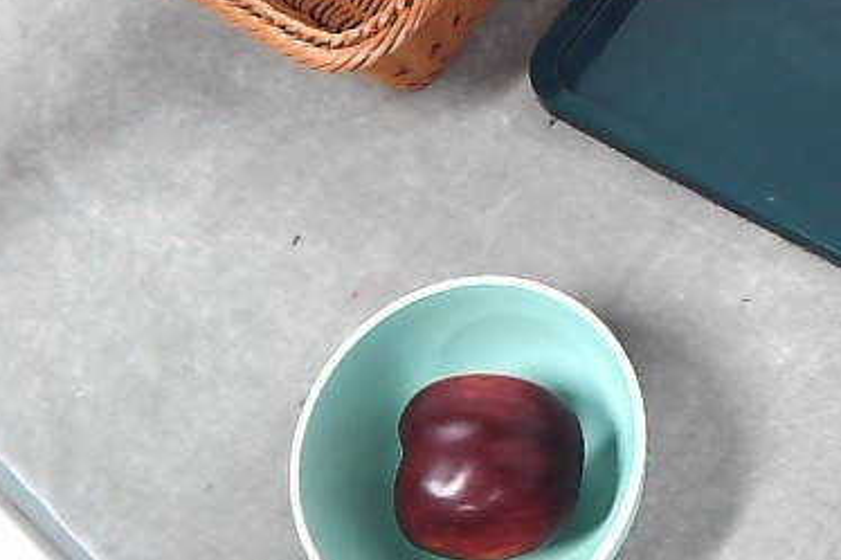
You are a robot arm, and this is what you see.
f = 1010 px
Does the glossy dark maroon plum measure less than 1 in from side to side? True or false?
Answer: False
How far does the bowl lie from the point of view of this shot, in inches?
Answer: 14.3 in
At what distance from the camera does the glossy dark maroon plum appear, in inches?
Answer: 12.5 in
